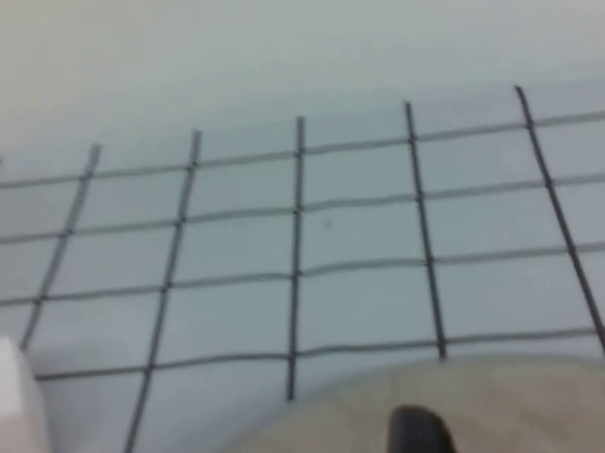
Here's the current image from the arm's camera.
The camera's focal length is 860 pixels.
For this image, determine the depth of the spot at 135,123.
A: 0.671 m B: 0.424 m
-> B
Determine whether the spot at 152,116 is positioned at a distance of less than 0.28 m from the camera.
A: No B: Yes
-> A
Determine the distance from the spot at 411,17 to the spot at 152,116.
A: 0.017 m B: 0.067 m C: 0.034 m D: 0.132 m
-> D
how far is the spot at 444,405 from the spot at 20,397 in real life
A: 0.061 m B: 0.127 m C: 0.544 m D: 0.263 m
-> B
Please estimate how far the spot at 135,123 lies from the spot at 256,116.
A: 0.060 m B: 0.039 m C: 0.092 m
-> A
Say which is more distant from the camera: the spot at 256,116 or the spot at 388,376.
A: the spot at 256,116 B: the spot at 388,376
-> A
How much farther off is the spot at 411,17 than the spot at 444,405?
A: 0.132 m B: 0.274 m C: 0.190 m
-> A
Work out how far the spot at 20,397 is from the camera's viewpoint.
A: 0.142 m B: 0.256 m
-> B
